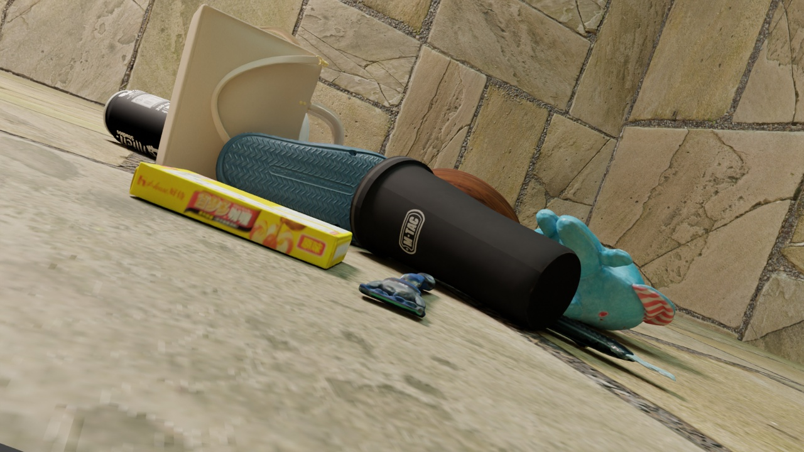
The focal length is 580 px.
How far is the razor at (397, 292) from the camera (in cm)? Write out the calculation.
Edges: (359, 285), (425, 313)
Physical size across the line of sight: about 5.1 cm
Size in the image = sqrt((425 - 359)^2 + (313 - 285)^2) = 72 px
Depth = focal length * physical size / size in the image = 580 * 5.1 / 72 = 41.1 cm
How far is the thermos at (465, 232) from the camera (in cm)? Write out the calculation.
Edges: (357, 187), (574, 294)
Physical size across the line of sight: about 22.3 cm
Size in the image = sqrt((574 - 357)^2 + (294 - 187)^2) = 242 px
Depth = focal length * physical size / size in the image = 580 * 22.3 / 242 = 53.4 cm
